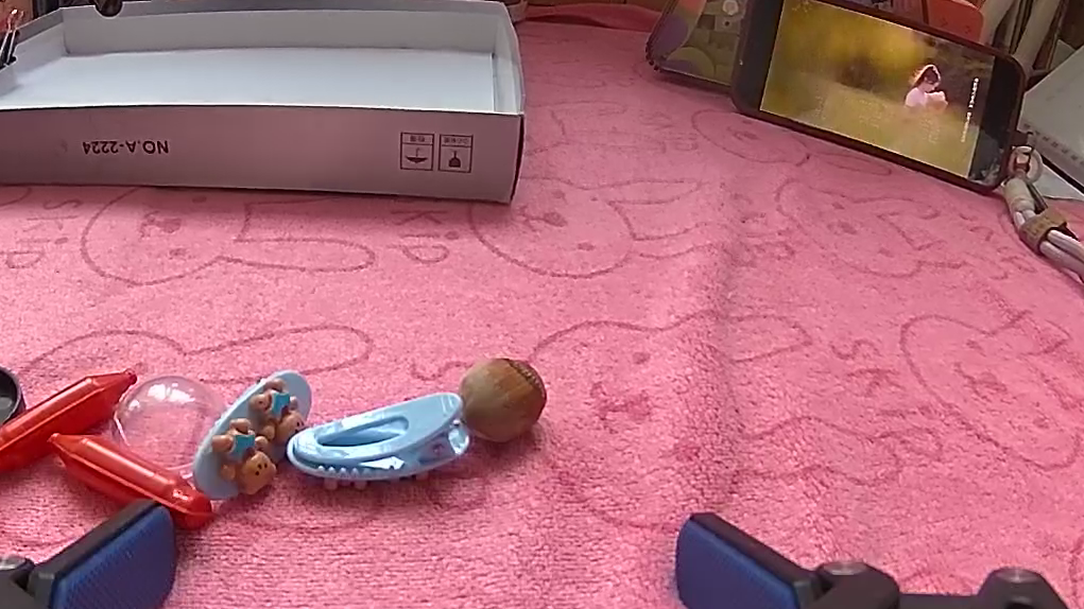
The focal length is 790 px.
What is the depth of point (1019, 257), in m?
0.293
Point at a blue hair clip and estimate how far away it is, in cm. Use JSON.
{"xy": [415, 437], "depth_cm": 17.0}
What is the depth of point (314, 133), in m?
0.283
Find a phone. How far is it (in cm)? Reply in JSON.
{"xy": [905, 92], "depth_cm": 36.8}
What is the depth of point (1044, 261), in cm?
29.3
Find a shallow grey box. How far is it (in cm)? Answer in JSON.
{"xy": [132, 111], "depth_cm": 28.0}
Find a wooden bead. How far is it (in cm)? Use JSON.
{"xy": [503, 394], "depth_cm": 18.0}
